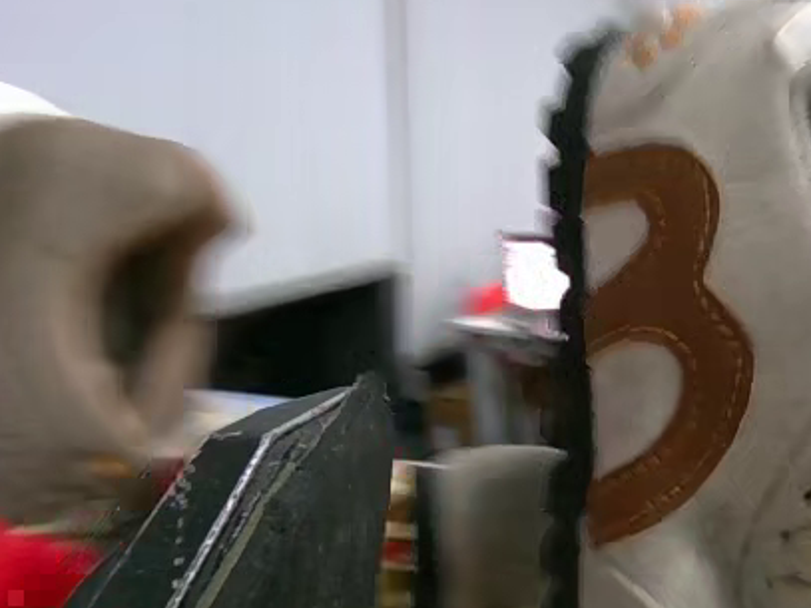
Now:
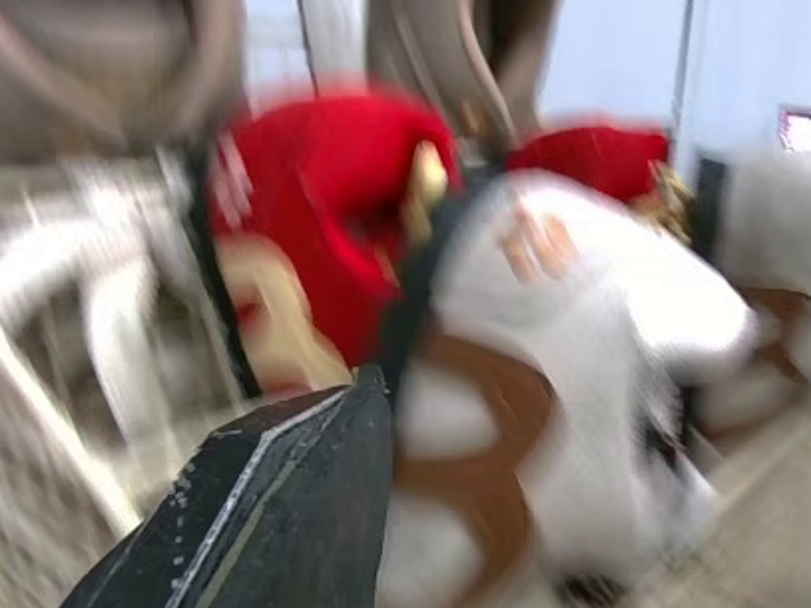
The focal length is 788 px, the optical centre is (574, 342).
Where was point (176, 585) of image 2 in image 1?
on the gripper
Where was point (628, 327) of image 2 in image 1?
out of view
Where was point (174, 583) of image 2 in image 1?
on the gripper
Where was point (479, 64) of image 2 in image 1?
[102, 409]
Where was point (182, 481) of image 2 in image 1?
on the gripper
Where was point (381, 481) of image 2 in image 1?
on the gripper
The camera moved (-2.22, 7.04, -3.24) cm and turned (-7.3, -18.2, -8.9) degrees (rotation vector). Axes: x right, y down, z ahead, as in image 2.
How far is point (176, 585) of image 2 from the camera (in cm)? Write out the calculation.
Same point in image 1: it moves with the camera, so can't triangulate
Depth by eye ≈ 5.7 cm
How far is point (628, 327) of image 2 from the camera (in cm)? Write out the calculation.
Same point in image 1: out of view, so can't triangulate
Depth by eye ≈ 13.8 cm
